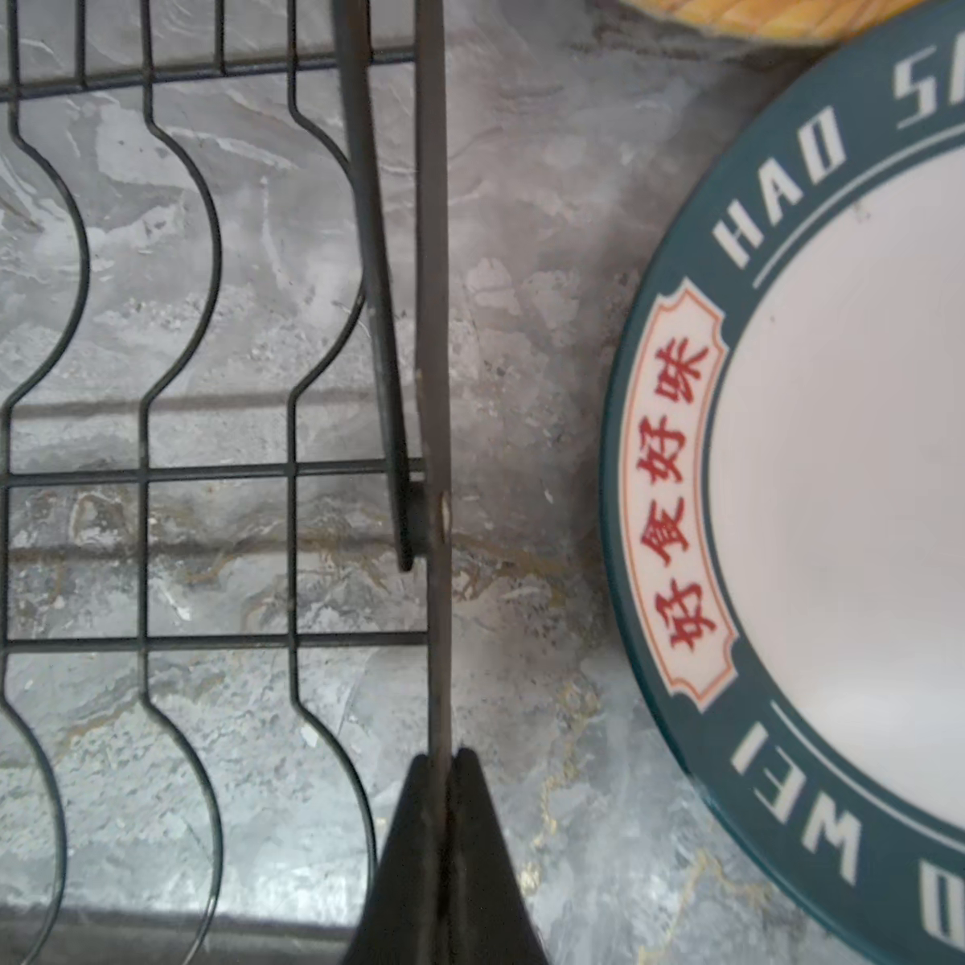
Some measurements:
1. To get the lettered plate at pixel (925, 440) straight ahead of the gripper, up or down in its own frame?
up
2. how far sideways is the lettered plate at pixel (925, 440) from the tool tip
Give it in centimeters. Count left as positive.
-12.1
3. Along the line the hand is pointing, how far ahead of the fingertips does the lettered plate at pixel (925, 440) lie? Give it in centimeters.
5.9
